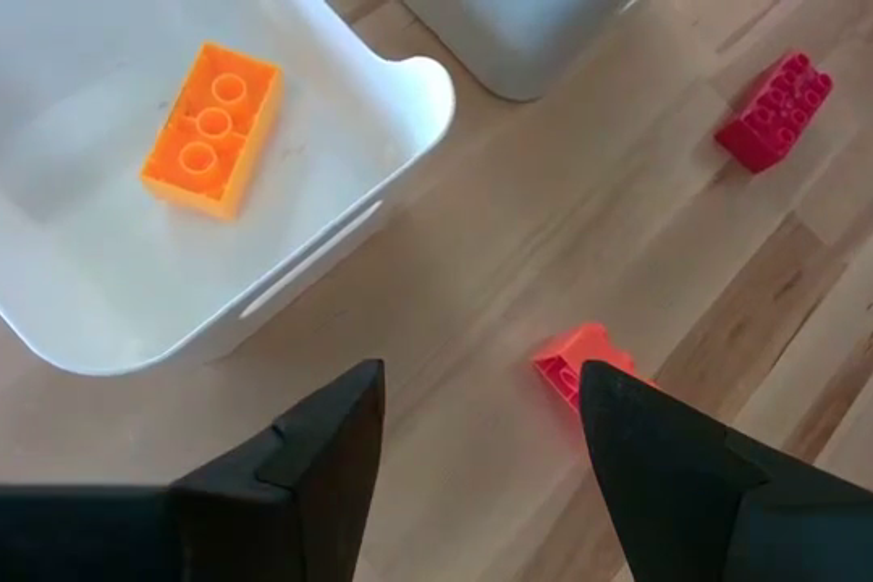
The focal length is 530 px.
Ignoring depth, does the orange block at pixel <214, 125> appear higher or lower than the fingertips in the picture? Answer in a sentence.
The orange block at pixel <214, 125> is higher in the picture.
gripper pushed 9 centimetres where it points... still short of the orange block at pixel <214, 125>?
Yes
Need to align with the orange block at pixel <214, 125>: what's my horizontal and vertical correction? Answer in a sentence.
Move 10.2 centimetres left and 4.9 centimetres up to align with the orange block at pixel <214, 125>.
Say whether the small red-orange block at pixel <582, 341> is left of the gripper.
No
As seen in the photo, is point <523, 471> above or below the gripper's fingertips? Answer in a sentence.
In the photo, point <523, 471> is below the gripper's fingertips.
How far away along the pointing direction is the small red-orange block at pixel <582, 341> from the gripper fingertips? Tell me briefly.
9.5 centimetres forward.
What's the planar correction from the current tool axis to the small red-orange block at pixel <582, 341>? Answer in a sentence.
To center the small red-orange block at pixel <582, 341> on the tool axis, the gripper moves 4.5 centimetres right and 3.3 centimetres down.
